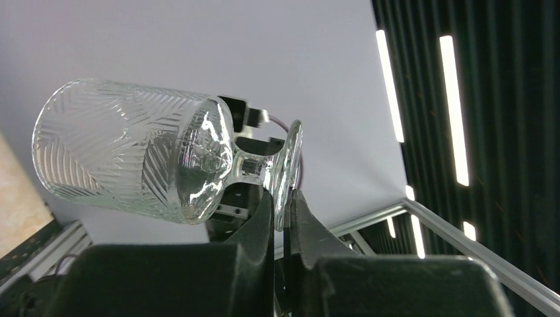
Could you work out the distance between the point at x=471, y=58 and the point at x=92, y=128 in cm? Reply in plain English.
It's about 226 cm.
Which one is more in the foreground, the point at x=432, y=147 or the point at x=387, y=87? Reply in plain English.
The nearer one is the point at x=387, y=87.
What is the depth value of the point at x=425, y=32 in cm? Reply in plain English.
It's about 221 cm away.
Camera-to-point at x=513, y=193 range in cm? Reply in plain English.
The depth is 192 cm.
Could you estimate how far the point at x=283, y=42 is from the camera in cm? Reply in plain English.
The point at x=283, y=42 sits about 74 cm away.
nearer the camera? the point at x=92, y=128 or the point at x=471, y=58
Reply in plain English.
The point at x=92, y=128, by the look of it.
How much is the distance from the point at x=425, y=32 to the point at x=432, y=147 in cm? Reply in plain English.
That's roughly 101 cm.
